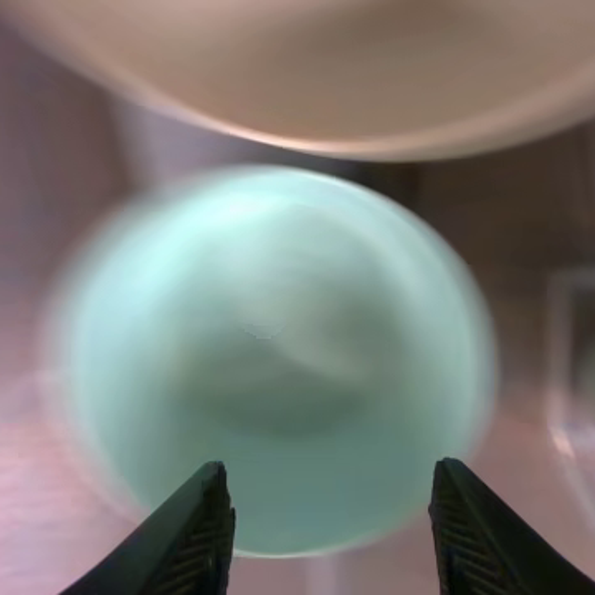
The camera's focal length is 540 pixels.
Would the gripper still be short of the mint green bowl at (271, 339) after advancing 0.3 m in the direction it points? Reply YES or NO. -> NO
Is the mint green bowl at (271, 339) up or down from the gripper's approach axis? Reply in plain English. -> In the gripper's own frame, pointing straight at the mint green bowl at (271, 339) requires the gripper to move down.
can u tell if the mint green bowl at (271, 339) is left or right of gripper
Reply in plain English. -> To line up with the mint green bowl at (271, 339), the gripper must shift left.
